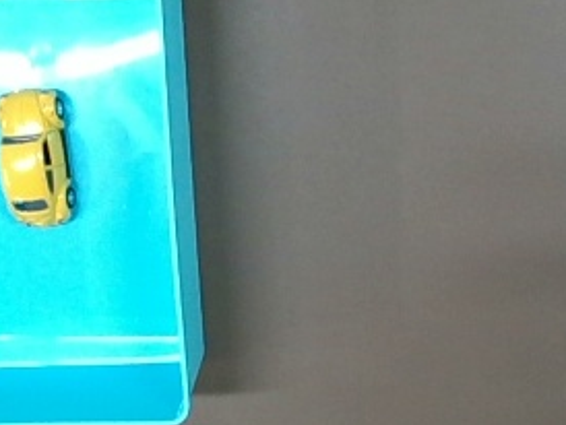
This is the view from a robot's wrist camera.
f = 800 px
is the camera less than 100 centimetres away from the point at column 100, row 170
yes
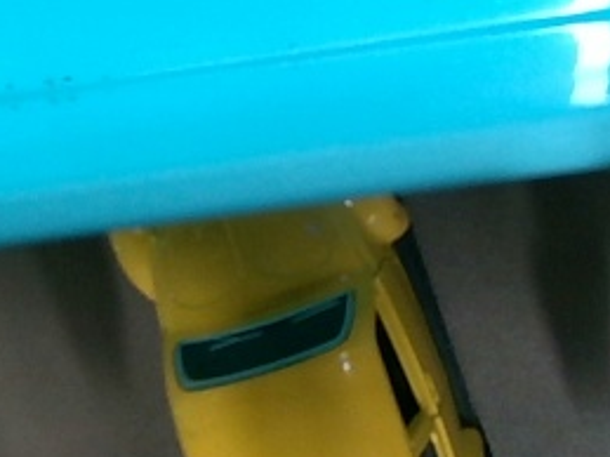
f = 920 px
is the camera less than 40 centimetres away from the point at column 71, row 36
yes
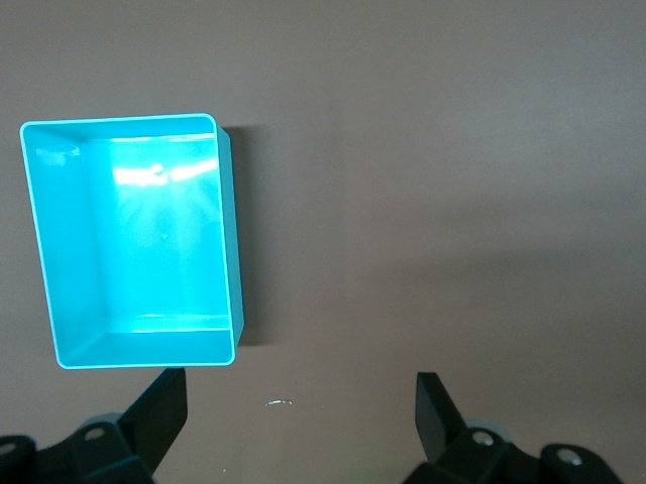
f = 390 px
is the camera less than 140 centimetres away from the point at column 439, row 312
yes
